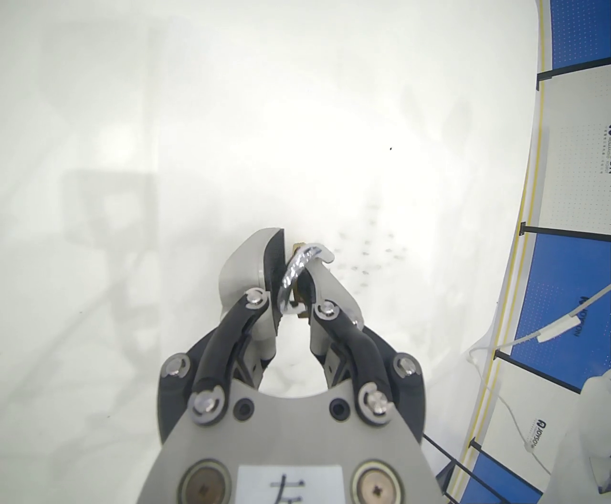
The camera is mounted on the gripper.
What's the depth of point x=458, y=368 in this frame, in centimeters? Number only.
218.5
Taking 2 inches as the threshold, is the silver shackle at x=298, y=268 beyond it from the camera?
yep
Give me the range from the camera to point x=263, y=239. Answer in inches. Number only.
4.5
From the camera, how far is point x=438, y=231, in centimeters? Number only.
25.4
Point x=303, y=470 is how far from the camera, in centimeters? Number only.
4.8
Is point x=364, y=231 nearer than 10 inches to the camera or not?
yep
